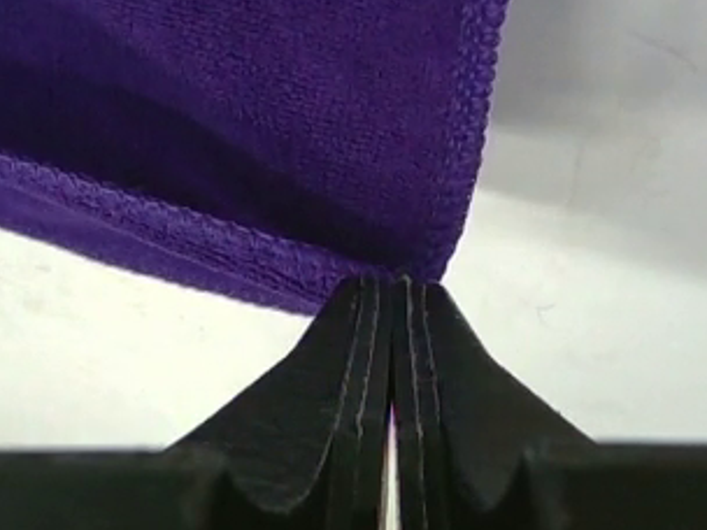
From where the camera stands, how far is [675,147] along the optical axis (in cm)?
17.2

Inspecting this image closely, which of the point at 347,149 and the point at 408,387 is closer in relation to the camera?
the point at 408,387

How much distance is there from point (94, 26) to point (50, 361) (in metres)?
0.16

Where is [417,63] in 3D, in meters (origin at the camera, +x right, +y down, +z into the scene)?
(0.011, -0.035, 0.158)

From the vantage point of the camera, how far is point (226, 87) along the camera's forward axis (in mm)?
176

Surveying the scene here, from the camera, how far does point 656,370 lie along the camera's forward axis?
0.23 m

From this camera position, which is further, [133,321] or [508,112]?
[133,321]

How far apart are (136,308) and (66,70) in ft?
0.31

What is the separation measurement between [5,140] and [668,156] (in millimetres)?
139

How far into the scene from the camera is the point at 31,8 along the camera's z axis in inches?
7.08

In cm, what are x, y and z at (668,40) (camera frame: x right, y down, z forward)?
(5.5, -3.9, 15.4)

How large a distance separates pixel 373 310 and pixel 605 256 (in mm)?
95

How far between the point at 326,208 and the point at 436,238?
23 millimetres

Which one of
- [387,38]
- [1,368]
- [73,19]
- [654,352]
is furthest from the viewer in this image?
[1,368]

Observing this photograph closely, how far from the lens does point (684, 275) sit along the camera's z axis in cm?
19.9

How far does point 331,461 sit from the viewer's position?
0.246 ft

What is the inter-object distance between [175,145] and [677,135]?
0.10 meters

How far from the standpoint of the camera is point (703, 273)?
19.7cm

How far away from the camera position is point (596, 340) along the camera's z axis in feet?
0.74

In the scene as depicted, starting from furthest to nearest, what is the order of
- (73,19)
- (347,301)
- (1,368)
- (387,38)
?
(1,368)
(73,19)
(387,38)
(347,301)

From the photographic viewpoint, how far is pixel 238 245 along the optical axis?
0.17m

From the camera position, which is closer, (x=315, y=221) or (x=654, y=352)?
(x=315, y=221)

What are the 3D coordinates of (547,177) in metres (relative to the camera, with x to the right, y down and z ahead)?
(0.040, -0.018, 0.187)
